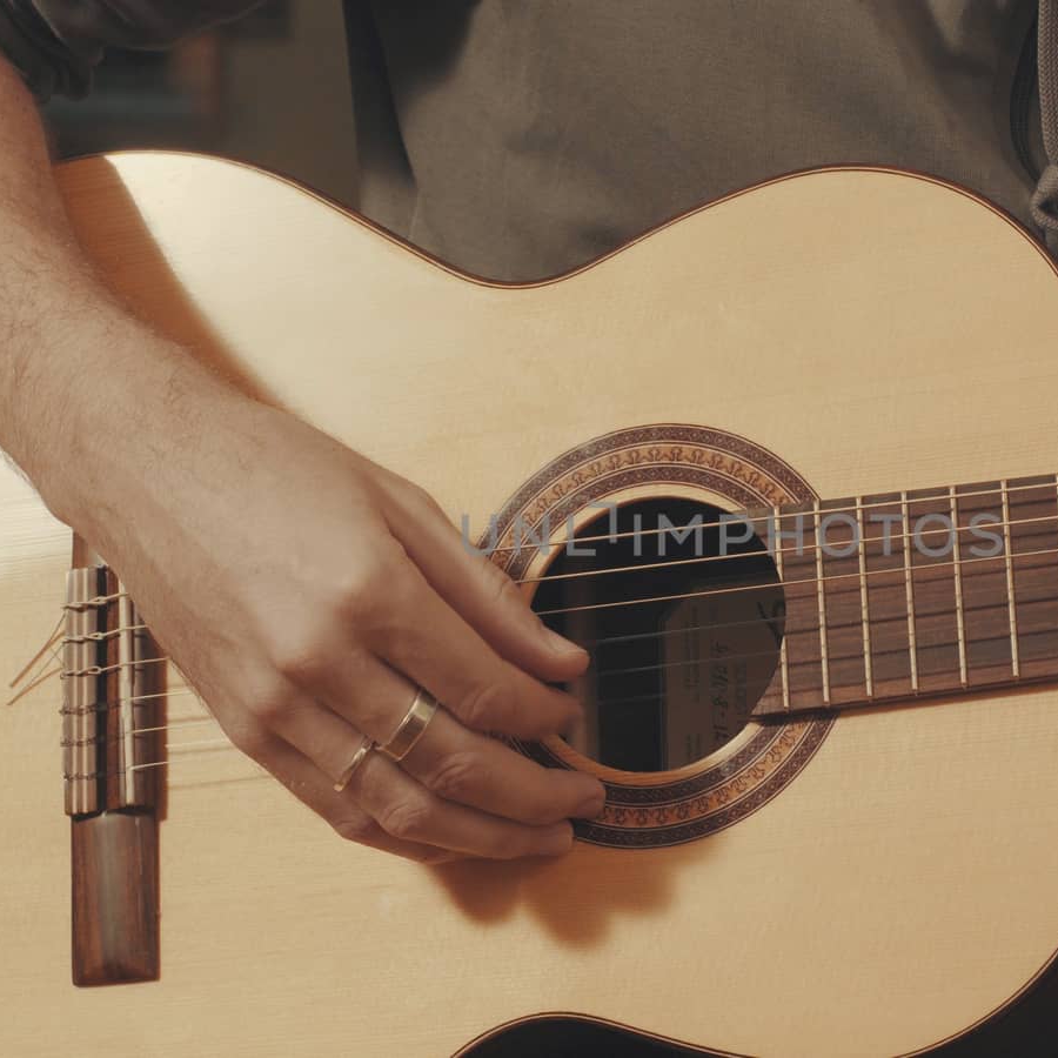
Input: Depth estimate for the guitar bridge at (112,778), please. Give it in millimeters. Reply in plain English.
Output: Measured from the camera, the guitar bridge at (112,778) is 506 mm away.
